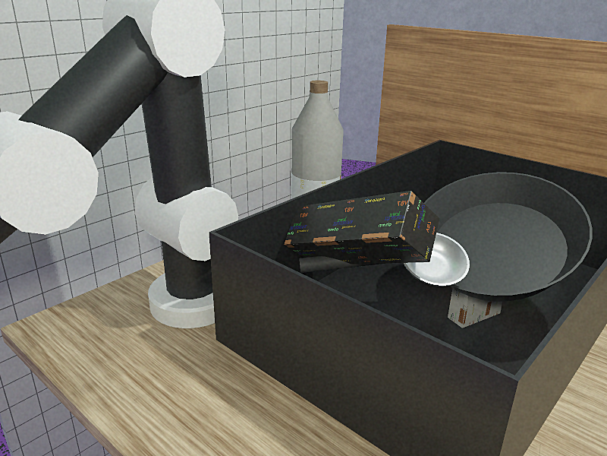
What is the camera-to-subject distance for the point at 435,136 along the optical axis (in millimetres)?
1269

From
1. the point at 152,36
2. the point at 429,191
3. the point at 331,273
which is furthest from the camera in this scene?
the point at 429,191

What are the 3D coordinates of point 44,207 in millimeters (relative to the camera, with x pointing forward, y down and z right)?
(508, -20, -252)

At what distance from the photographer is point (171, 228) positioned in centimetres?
69.4

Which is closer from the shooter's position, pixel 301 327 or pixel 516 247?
pixel 301 327

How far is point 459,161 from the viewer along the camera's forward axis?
41.47 inches

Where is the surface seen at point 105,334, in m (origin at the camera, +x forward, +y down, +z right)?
(0.748, 0.152, -0.284)

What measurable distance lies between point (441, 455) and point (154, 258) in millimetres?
722

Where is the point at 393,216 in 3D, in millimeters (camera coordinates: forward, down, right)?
(643, -14, 111)

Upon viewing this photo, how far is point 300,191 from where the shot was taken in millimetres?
903

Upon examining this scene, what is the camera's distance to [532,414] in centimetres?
53.1

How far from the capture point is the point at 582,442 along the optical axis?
588 millimetres

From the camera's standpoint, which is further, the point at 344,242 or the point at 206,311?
the point at 206,311

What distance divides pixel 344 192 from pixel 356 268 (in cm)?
14.6

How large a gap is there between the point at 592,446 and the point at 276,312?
0.385 metres

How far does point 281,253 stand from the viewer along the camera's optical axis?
78.6 centimetres

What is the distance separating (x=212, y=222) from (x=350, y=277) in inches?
11.37

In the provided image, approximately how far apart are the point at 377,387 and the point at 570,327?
0.212m

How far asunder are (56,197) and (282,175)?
80.2cm

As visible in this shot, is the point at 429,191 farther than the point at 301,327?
Yes

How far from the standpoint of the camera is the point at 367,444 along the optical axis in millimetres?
579

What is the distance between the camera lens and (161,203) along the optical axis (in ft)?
2.337

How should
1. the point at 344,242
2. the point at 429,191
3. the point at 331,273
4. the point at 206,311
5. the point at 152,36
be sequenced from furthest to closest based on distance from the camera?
the point at 429,191, the point at 331,273, the point at 206,311, the point at 344,242, the point at 152,36
